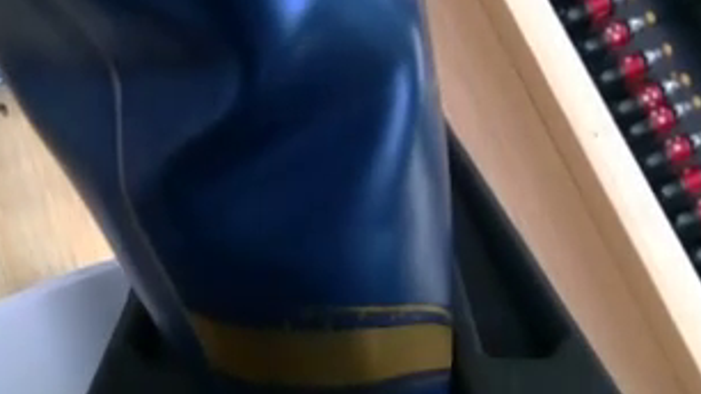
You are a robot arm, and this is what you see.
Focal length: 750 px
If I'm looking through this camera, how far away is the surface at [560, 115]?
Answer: 39.8 centimetres
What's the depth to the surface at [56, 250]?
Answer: 20.9 centimetres
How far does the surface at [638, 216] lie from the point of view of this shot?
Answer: 38.7 centimetres
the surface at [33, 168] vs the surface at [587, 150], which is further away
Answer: The surface at [587, 150]
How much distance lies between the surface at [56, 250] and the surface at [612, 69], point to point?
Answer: 198.5 centimetres
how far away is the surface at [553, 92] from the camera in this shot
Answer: 39.6 centimetres
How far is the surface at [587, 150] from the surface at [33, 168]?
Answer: 27.5 centimetres
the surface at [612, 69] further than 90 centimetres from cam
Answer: Yes
